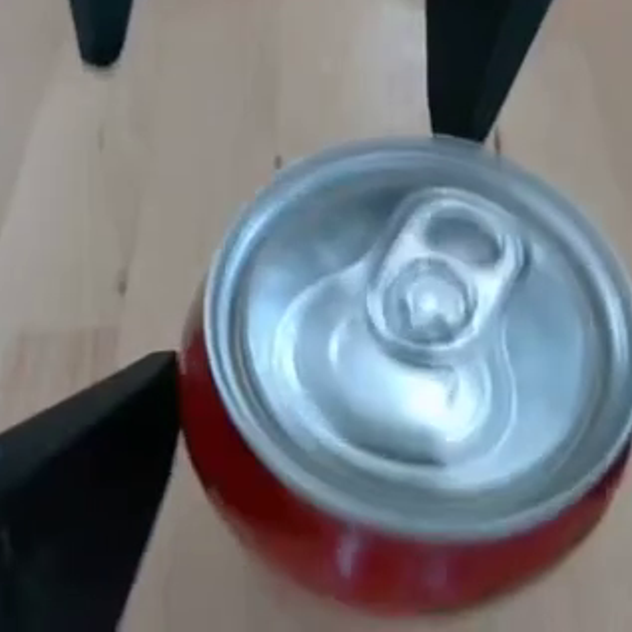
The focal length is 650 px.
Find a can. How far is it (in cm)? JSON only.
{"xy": [415, 361], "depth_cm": 8.3}
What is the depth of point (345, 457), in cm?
7.9
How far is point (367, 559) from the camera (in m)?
0.078
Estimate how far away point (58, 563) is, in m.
0.070
